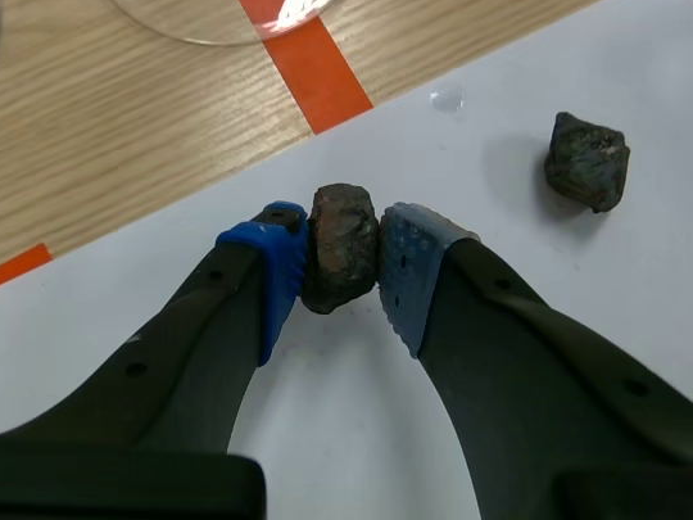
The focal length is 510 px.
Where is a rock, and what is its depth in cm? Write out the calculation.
Location: (585, 163)
Edges: (549, 151), (626, 178)
Size in pixels = sqrt((626 - 549)**2 + (178 - 151)**2) = 82 px
Real size ~ 2.1 cm
Depth = focal length * real size / size in pixels = 510 * 2.1 / 82 = 13.1 cm
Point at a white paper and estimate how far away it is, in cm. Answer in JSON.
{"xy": [343, 420], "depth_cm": 13.1}
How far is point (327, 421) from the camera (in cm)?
13.1
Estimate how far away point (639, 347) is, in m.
0.138
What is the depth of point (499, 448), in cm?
8.9
